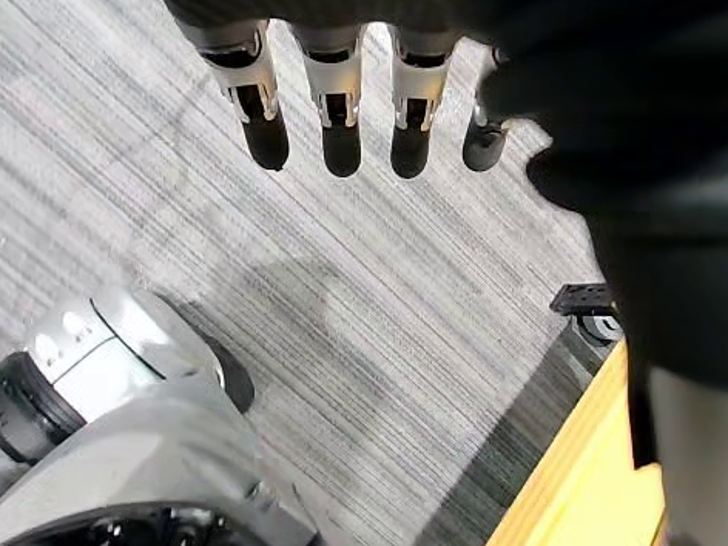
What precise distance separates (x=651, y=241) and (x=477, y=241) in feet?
2.16

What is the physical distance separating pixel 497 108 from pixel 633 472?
22.49 inches

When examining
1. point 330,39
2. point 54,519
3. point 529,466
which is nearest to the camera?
point 330,39

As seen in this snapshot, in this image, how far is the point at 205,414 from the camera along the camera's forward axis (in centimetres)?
24.8

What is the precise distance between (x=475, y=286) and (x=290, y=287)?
0.27 meters

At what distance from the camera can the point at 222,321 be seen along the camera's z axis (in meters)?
0.57

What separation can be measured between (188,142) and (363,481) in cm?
48.1

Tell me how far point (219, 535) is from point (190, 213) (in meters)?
0.46

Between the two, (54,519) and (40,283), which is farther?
(40,283)

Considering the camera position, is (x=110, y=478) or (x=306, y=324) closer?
(x=110, y=478)

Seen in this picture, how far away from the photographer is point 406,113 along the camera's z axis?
157 millimetres

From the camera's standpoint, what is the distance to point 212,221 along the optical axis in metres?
0.57

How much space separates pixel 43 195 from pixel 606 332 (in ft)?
2.45

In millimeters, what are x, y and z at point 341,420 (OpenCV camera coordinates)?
(-27, 189, 610)

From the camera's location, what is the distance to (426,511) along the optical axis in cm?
64.3

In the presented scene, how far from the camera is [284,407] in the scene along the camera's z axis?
0.59 meters

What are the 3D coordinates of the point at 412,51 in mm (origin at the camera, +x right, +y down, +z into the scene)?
(13, -57, 117)

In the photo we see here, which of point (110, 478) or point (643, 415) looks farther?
point (110, 478)

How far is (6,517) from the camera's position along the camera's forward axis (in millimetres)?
165

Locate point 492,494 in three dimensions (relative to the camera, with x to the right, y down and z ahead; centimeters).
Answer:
(18.4, 31.2, 67.5)

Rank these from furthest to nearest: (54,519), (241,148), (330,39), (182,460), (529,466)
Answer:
(529,466) > (241,148) > (182,460) > (54,519) > (330,39)

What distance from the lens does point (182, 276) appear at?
1.827ft

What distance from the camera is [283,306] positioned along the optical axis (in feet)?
1.94
